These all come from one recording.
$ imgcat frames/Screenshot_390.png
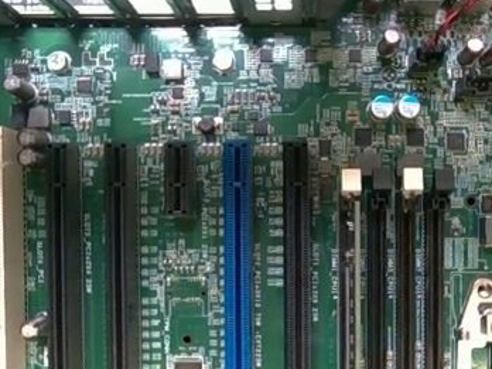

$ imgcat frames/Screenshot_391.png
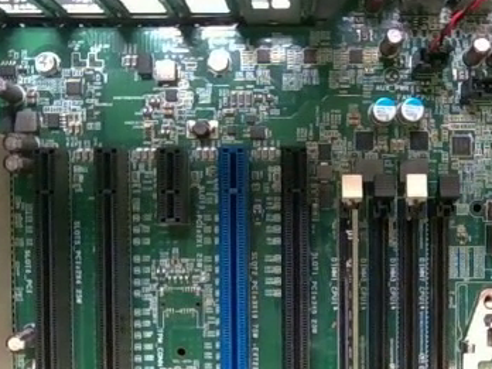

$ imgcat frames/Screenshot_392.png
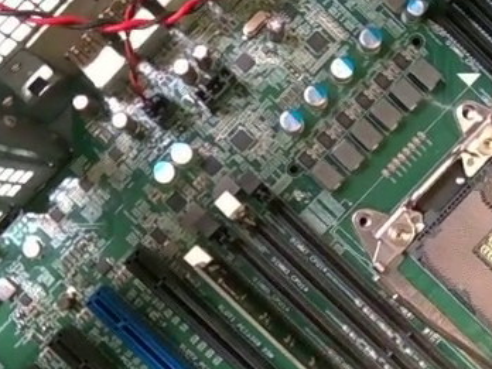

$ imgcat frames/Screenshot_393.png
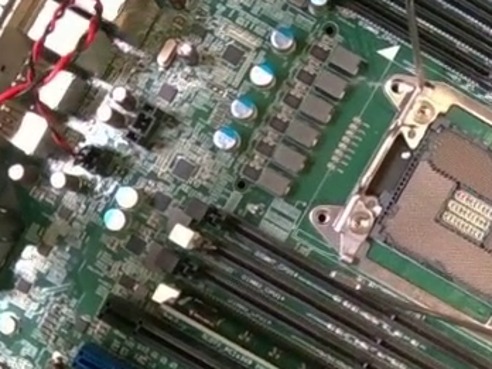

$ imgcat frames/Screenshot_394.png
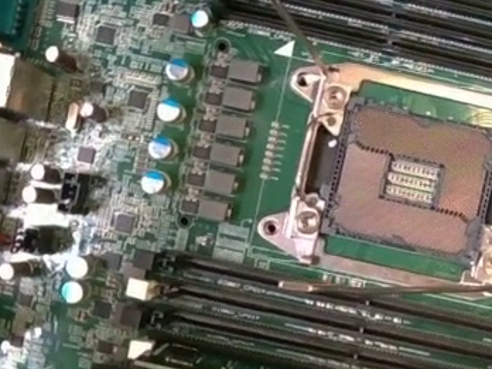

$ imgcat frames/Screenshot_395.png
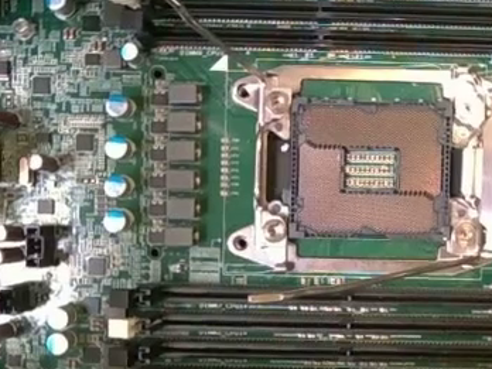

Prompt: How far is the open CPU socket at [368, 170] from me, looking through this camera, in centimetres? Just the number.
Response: 20.5

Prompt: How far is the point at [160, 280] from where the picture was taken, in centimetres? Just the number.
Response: 21.1

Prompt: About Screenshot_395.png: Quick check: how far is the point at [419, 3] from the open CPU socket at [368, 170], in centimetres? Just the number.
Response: 6.4

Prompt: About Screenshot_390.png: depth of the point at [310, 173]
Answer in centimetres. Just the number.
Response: 19.9

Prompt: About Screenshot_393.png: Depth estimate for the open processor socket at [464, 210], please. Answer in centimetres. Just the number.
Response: 20.0

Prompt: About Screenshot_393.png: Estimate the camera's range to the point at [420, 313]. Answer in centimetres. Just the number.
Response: 20.0

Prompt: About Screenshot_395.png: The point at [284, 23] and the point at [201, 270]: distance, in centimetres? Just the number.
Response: 9.7

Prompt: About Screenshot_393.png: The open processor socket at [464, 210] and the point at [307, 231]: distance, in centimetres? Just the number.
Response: 5.9

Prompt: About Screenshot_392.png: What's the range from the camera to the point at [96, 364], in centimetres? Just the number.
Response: 20.3

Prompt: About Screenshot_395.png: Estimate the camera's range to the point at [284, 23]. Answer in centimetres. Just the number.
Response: 21.1

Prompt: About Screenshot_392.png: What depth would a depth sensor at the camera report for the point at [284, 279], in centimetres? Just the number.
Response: 20.6

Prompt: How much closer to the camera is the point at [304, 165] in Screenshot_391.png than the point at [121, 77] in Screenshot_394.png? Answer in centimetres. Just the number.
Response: 3.6

